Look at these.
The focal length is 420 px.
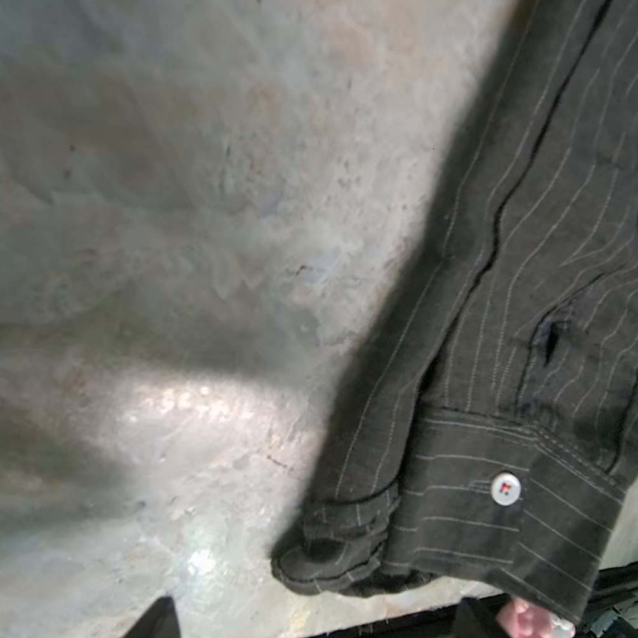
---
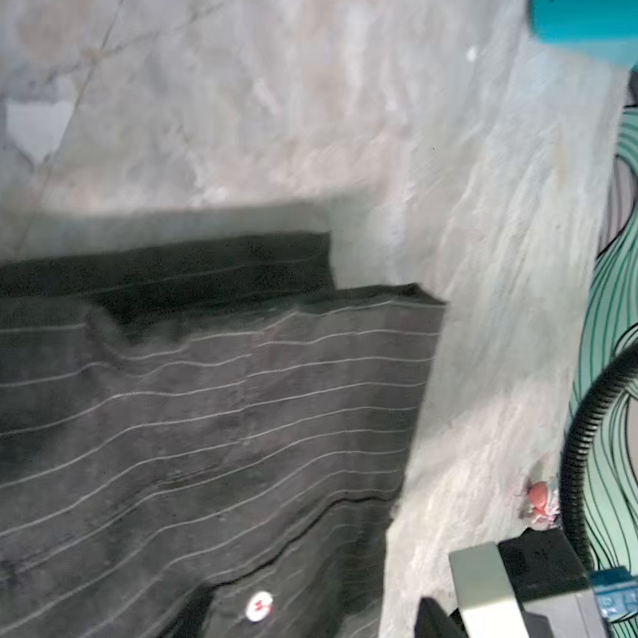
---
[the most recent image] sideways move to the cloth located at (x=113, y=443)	Left by 0.059m
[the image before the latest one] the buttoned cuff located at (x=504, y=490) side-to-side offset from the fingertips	Right by 0.076m
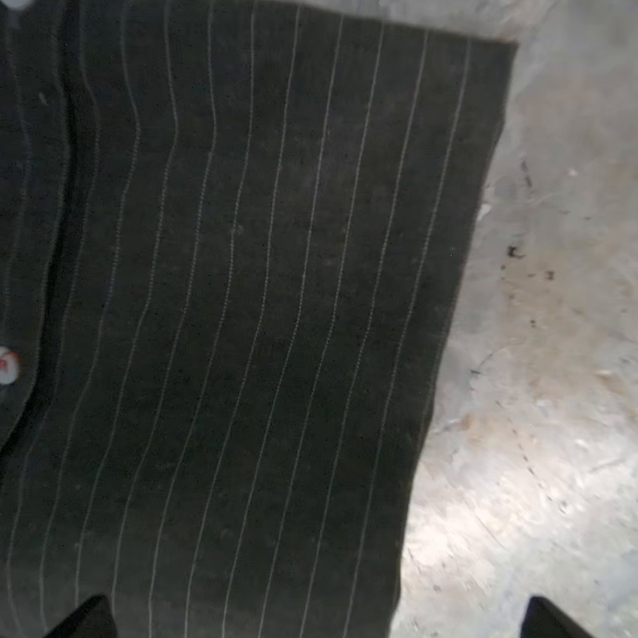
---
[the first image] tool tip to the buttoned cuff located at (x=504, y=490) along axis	0.068m
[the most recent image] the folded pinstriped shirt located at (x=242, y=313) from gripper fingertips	0.089m
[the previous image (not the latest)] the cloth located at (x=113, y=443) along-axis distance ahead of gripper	0.043m
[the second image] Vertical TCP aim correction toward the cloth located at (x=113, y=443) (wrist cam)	Up
